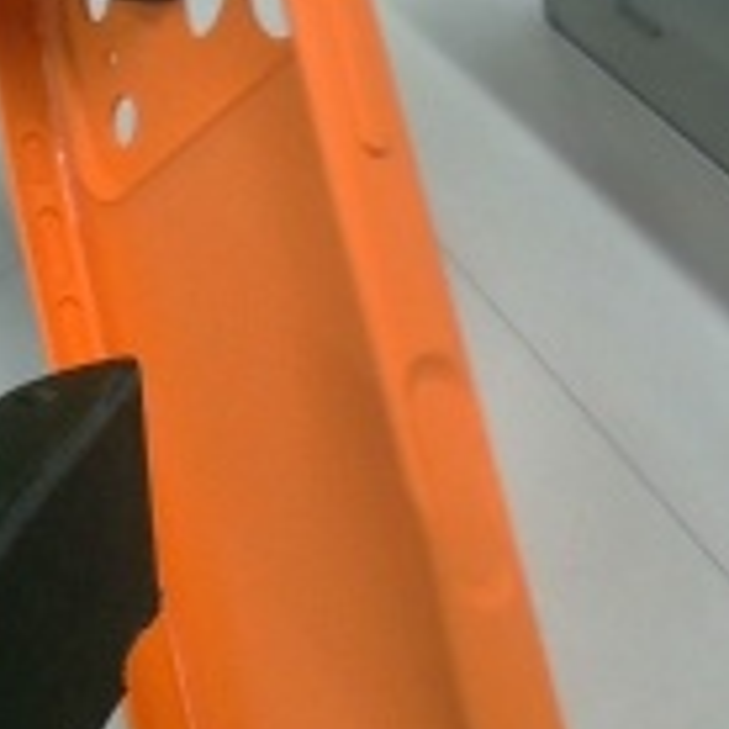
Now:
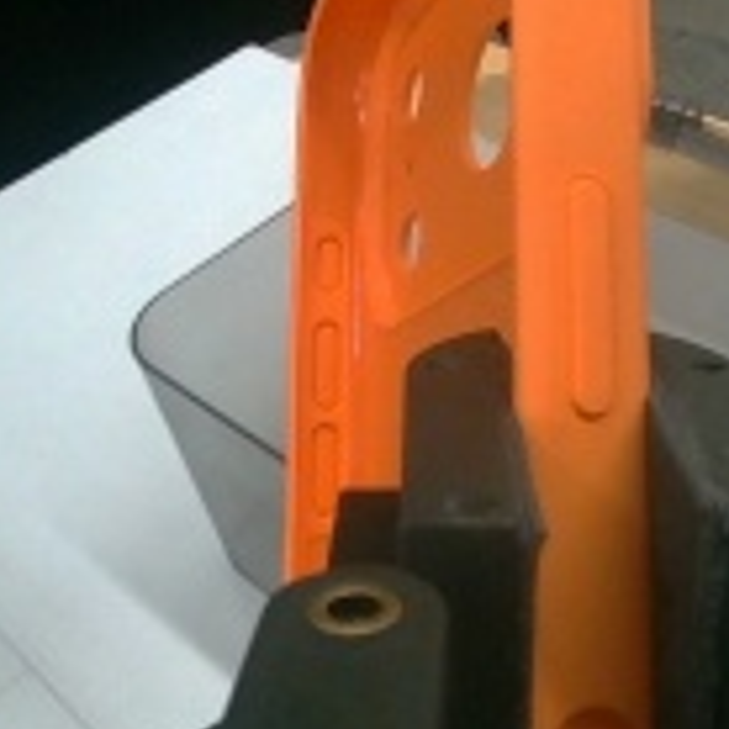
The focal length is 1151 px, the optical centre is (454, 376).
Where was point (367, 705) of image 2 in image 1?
on the gripper
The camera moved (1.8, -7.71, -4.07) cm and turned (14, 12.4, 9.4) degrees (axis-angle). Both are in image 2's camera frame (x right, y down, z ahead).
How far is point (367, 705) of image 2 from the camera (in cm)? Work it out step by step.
In image 1: it moves with the camera, so can't triangulate
Depth ≈ 6.3 cm
